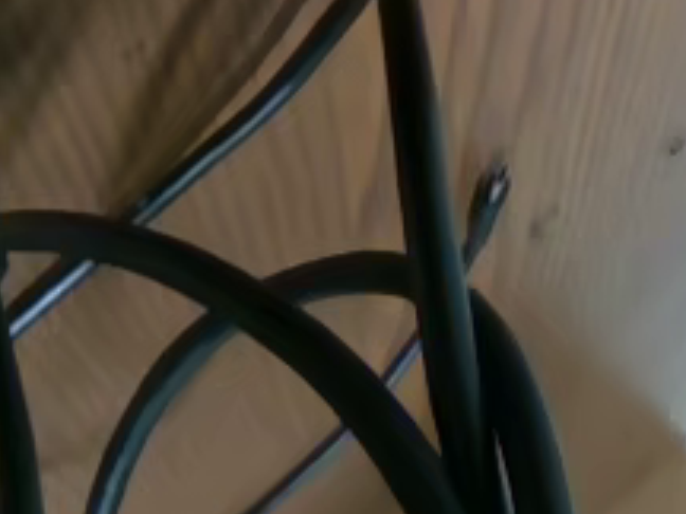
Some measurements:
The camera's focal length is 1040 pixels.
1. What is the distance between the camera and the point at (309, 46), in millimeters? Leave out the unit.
190
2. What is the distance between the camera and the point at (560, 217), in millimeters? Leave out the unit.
345
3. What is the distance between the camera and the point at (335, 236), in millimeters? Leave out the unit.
258
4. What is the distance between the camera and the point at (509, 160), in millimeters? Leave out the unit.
288
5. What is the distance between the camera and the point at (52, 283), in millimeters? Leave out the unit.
193
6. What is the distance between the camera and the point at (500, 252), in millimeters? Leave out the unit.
333
